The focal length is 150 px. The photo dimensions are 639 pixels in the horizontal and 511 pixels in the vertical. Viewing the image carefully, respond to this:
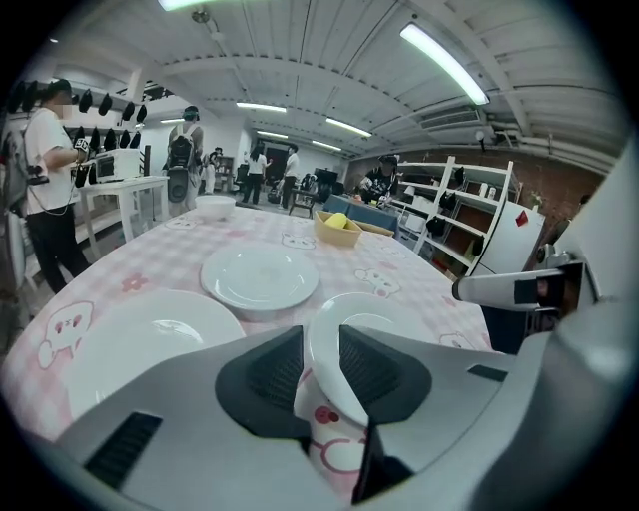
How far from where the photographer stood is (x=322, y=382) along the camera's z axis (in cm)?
9.5

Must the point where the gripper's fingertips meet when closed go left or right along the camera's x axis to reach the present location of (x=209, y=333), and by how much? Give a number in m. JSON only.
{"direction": "left", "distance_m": 0.102}

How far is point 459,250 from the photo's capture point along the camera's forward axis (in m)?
1.953

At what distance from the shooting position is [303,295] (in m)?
0.176

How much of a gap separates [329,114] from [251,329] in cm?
531.5

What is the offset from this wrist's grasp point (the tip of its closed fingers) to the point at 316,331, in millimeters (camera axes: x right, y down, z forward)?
(-12, 25, 31)

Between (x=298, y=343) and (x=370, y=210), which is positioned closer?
(x=298, y=343)

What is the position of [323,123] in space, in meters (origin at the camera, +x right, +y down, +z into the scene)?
(0.120, -4.209, 3.972)

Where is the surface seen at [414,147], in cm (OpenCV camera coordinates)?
(256.9, -290.5, 320.8)

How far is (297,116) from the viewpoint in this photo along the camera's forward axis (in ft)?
12.371

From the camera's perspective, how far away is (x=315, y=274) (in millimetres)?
220

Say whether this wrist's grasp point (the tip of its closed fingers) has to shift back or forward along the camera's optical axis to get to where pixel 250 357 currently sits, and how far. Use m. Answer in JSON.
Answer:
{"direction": "back", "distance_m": 0.048}

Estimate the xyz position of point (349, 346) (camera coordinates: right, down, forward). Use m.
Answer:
(0.020, 0.063, 0.092)

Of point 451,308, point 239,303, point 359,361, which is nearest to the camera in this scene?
point 359,361

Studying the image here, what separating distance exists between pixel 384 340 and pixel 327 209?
2.092m

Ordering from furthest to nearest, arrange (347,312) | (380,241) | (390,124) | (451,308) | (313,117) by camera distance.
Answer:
(313,117), (390,124), (380,241), (451,308), (347,312)

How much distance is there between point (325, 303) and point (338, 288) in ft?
0.155

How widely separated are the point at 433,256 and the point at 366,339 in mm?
3261

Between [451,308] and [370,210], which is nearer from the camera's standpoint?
[451,308]

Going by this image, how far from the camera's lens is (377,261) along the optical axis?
34.0 centimetres

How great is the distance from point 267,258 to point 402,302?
229 mm

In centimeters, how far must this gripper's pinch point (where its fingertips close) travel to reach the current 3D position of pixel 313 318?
5.1

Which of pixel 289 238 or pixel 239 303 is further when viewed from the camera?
pixel 289 238

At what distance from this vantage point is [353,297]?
198 mm

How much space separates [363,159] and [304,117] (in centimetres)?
258.4

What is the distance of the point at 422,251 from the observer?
260.2 centimetres

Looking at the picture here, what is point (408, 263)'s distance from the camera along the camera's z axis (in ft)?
1.255
